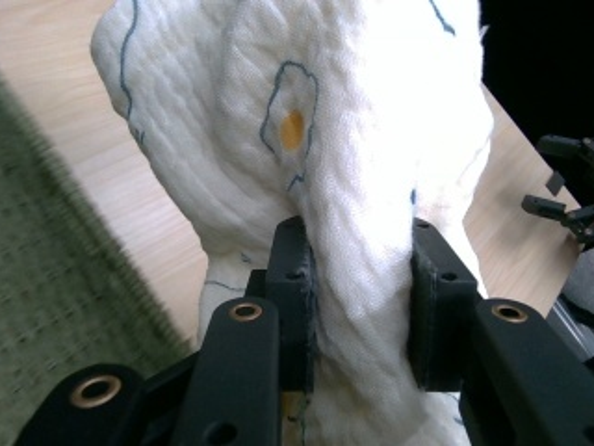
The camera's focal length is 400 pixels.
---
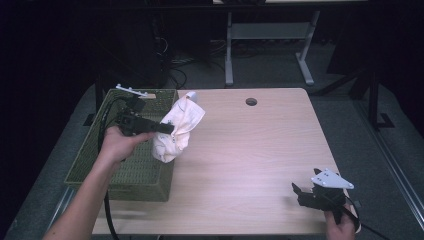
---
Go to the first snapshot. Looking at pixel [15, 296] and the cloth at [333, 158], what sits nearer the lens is the cloth at [333, 158].
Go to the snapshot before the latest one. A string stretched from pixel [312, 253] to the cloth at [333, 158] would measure 2.1 centimeters.
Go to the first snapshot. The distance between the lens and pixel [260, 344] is 6.3 centimeters.
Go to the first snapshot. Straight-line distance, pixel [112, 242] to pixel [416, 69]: 24.1 centimeters.
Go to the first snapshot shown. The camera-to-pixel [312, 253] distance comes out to 8.8 centimeters.
